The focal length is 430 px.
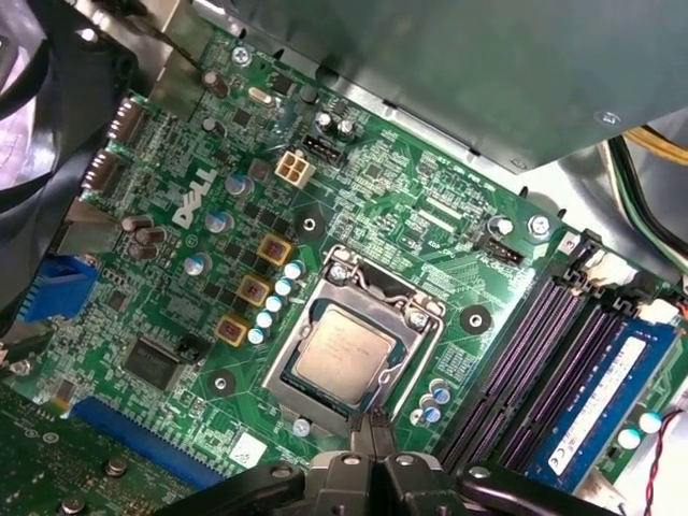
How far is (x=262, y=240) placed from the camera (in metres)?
0.163

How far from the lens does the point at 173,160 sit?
0.172 m

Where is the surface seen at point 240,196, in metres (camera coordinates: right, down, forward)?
(-0.041, -0.026, 0.166)

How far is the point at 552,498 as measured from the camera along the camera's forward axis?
8.8 centimetres

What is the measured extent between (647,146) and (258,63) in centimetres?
14.2

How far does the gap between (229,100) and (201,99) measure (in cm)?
1.1

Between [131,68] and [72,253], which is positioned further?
[72,253]

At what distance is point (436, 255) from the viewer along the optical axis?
0.547 feet

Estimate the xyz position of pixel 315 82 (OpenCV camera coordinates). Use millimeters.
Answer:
(-11, -71, 166)

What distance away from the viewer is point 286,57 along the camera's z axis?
17.5 cm

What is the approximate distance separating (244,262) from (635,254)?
0.516ft

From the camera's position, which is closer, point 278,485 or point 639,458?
point 278,485

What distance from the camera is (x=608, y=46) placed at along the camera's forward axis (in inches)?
2.93

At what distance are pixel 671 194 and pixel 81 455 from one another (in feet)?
0.809

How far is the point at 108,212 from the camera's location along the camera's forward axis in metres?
0.174

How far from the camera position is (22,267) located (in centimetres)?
12.1

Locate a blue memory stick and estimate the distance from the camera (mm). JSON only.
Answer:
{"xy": [602, 399], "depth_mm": 143}

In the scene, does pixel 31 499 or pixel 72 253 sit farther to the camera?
pixel 72 253

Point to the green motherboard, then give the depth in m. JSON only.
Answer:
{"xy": [430, 215], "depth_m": 0.166}

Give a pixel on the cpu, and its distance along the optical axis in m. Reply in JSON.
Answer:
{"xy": [344, 353], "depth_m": 0.166}
